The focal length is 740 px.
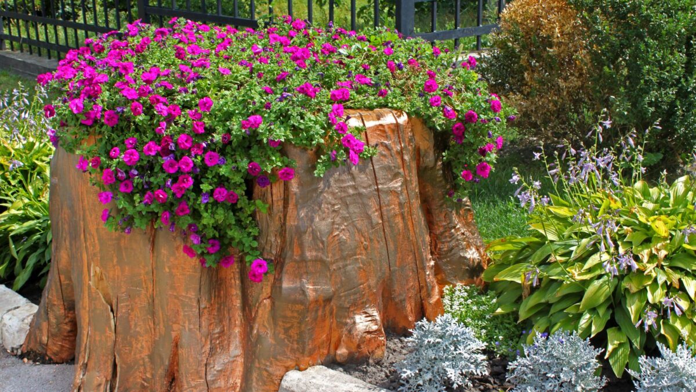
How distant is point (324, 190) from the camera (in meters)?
3.03

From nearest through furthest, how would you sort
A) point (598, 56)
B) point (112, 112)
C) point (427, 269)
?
point (112, 112)
point (427, 269)
point (598, 56)

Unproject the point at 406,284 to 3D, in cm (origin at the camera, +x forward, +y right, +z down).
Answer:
(340, 27, 41)

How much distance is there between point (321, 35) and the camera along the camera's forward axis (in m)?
4.05

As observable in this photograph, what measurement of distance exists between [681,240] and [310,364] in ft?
5.69

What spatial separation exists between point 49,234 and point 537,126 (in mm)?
3813

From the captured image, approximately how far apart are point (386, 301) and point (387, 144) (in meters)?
0.73

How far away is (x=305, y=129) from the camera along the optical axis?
2902 mm

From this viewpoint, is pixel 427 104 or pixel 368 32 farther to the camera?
pixel 368 32

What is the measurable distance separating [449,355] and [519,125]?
3.45 metres

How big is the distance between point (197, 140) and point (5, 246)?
2592 mm

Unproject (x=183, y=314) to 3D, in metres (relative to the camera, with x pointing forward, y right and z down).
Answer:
(3.17, -0.71, 0.51)

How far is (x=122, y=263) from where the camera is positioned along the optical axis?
3213 mm

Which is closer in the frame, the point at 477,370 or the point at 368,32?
the point at 477,370

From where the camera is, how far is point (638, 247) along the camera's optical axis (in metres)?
3.22

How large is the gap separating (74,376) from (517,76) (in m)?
4.30

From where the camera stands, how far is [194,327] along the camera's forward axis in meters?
3.18

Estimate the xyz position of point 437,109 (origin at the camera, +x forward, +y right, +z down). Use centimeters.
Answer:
(330, 40, -39)

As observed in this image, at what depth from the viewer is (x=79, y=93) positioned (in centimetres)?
324

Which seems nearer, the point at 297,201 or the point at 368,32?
the point at 297,201

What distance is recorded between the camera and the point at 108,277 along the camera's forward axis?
3264 mm

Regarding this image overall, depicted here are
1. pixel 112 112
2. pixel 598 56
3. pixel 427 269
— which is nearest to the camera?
pixel 112 112

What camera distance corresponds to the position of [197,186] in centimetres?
298
